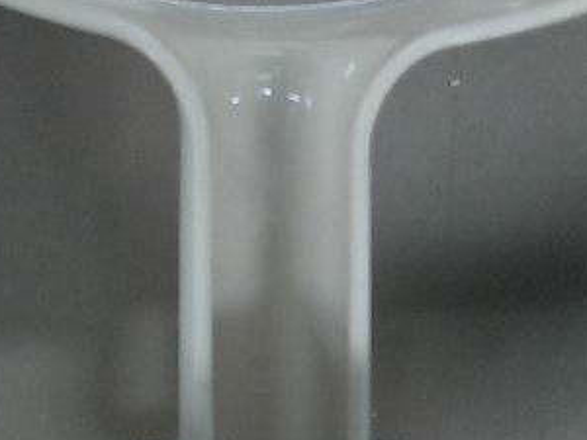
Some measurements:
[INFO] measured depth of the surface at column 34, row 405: 23.5 centimeters.
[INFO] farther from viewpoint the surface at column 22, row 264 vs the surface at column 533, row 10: The surface at column 22, row 264.
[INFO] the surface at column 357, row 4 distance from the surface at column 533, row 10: 5.6 centimeters.
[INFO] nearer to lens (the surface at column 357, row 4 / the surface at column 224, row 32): The surface at column 224, row 32.
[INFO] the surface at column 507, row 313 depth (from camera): 24.9 centimeters.
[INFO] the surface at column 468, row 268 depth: 24.6 centimeters.
